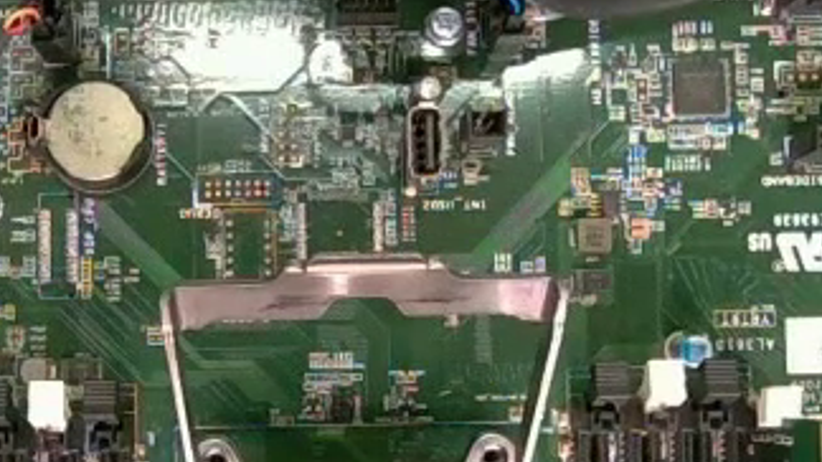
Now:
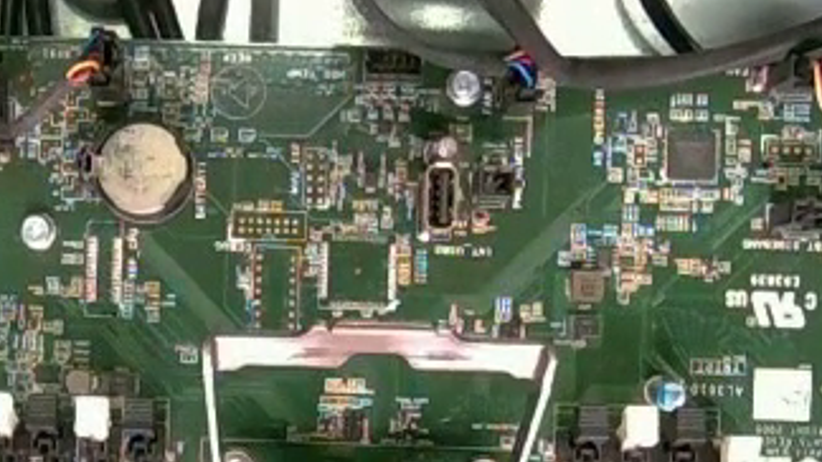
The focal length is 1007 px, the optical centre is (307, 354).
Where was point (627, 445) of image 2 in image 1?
[652, 405]
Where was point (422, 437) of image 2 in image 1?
[420, 414]
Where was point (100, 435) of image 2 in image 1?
[58, 425]
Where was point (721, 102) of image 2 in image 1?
[728, 29]
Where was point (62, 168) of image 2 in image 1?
[8, 138]
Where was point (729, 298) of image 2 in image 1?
[751, 242]
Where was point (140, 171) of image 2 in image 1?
[92, 133]
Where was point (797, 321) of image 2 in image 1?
out of view
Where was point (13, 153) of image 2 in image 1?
out of view
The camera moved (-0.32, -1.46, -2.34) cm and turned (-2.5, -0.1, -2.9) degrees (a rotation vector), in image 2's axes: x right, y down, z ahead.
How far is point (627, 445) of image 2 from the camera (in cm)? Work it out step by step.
Same point in image 1: (652, 405)
Lens distortion: small
With the camera's turn undone = (652, 405) rotated by (2.5, 0.1, 2.9) degrees = (651, 378)
Shift in y = 378 − 445 = -67 px
Pixels from centre = 378 − 354 = 24 px
Depth = (focal length × move down − pixels from centre × move ahead) / shift = (1007 × (-1.46) − 24 × (-2.34)) / (-67) = (-1470.22 − (-56.16)) / (-67) = -1414.06 / (-67) = 21.1 cm
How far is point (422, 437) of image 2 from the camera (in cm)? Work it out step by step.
Same point in image 1: (420, 414)
Lens distortion: small
With the camera's turn undone = (420, 414) rotated by (2.5, 0.1, 2.9) degrees = (420, 376)
Shift in y = 376 − 437 = -61 px
Pixels from centre = 376 − 354 = 22 px
Depth = (focal length × move down − pixels from centre × move ahead) / shift = (1007 × (-1.46) − 22 × (-2.34)) / (-61) = (-1470.22 − (-51.48)) / (-61) = -1418.74 / (-61) = 23.3 cm
